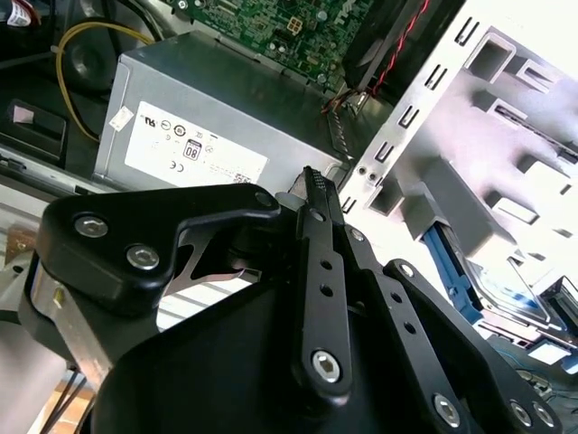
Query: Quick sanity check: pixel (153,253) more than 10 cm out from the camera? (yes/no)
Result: No
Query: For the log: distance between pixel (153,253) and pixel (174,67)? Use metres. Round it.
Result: I get 0.16 m.
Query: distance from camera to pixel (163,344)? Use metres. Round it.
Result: I'd say 0.06 m.
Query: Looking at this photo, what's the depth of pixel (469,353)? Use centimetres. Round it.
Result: 9 cm, roughly.
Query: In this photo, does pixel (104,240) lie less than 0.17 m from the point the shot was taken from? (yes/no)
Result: Yes
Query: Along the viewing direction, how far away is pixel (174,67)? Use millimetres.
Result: The depth is 205 mm.
